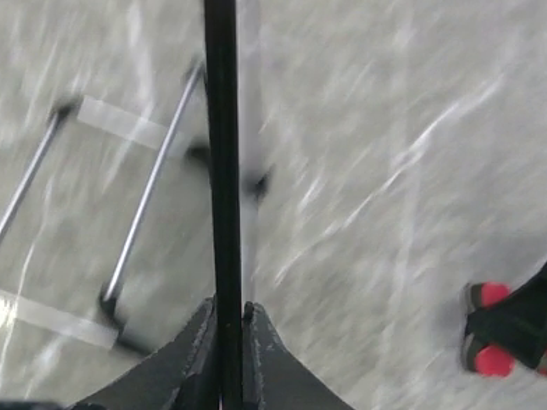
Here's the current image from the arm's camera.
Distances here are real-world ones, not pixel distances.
spatial distance the point at (249, 137) to the point at (17, 55) - 19 cm
spatial distance the point at (360, 131) to the point at (116, 168) - 23 cm
spatial distance the point at (28, 393) to the point at (122, 117) - 21 cm
the point at (360, 131) depth estimate - 52 cm
z offset the point at (249, 137) from the point at (17, 55) - 6 cm
